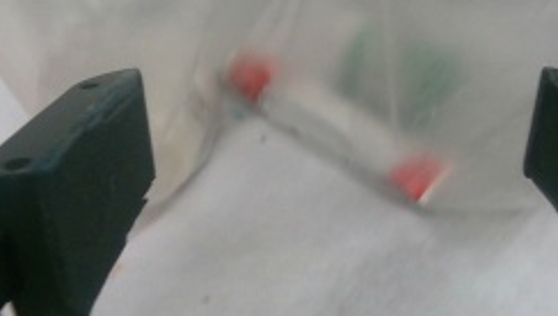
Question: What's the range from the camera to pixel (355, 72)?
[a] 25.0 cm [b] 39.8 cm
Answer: a

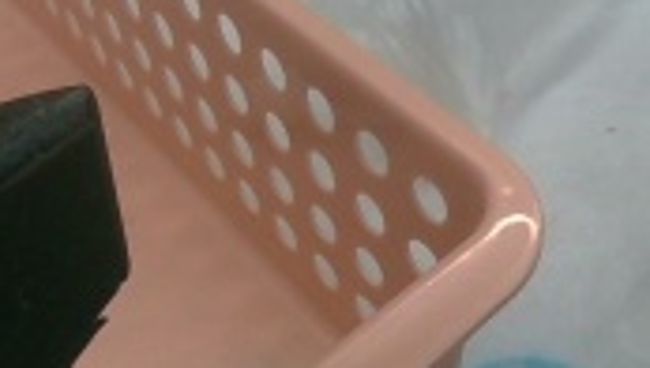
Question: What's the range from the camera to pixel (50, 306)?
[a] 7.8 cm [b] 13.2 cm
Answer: a

